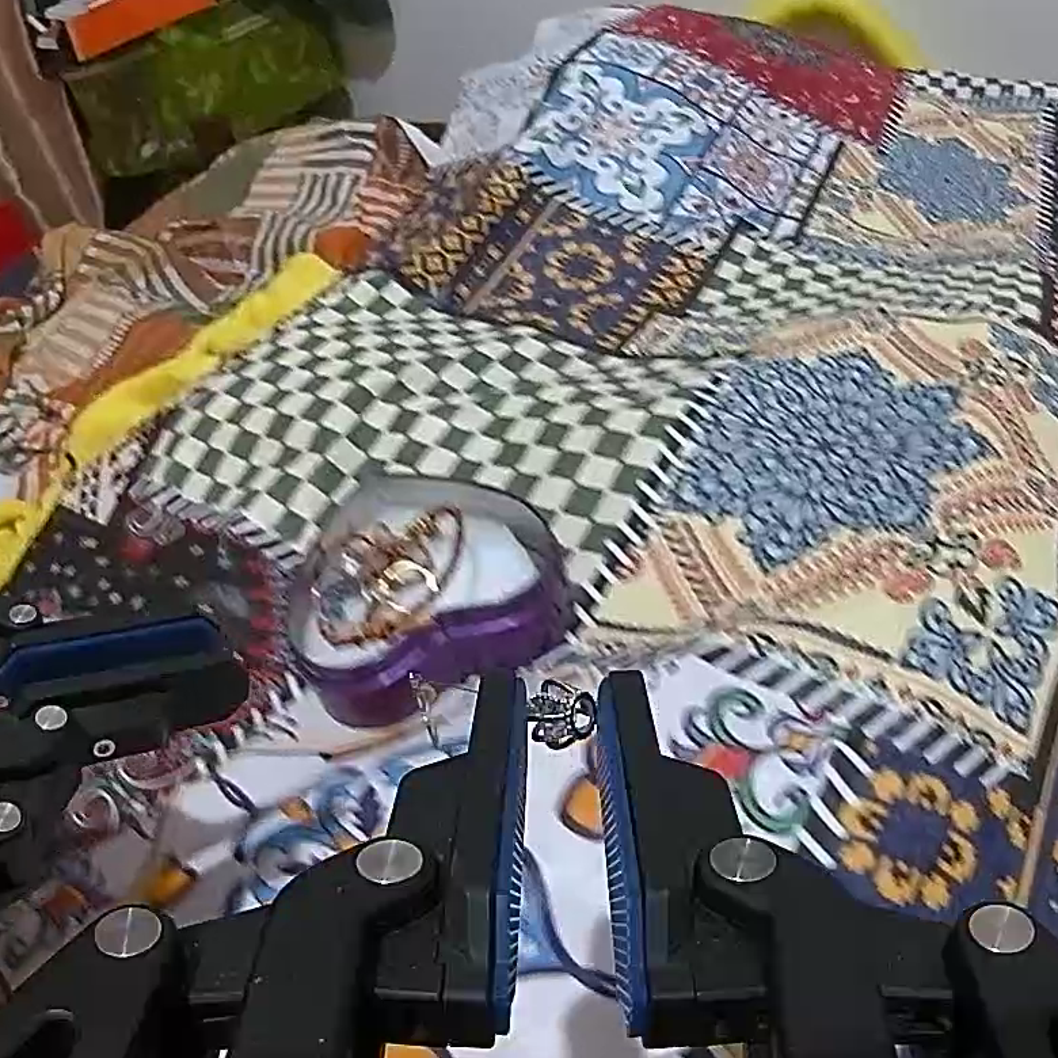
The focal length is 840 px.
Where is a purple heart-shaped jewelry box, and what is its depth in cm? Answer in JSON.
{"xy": [499, 635], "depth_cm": 28.3}
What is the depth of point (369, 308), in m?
0.486
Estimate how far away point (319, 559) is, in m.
0.315
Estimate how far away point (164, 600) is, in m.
0.338
